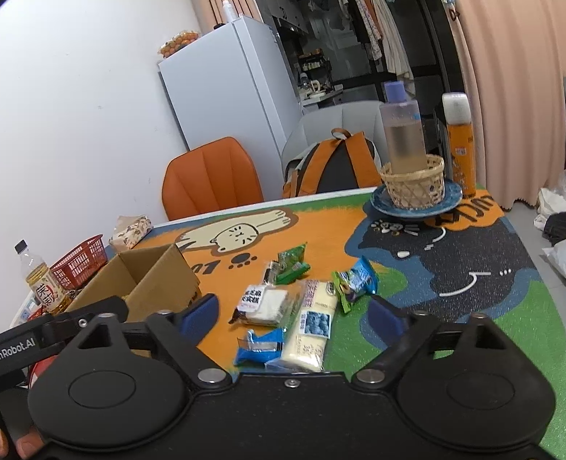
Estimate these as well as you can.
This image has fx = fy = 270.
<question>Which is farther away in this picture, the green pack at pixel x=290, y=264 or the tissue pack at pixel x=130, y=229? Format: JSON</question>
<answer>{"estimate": "tissue pack"}</answer>
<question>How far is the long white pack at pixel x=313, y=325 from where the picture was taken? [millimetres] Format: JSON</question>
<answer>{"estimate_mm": 259}</answer>
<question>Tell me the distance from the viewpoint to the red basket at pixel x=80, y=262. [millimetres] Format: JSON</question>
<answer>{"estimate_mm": 616}</answer>
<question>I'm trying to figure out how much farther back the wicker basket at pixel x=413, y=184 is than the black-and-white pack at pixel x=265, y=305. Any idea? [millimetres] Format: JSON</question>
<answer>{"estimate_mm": 51}</answer>
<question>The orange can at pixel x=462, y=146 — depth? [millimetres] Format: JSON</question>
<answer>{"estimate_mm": 365}</answer>
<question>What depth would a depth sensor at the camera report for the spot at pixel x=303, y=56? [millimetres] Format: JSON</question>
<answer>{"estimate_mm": 2697}</answer>
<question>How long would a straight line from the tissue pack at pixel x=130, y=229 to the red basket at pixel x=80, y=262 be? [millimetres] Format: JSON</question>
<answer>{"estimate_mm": 198}</answer>
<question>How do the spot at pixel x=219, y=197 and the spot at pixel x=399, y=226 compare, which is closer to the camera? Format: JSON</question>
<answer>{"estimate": "spot at pixel x=399, y=226"}</answer>
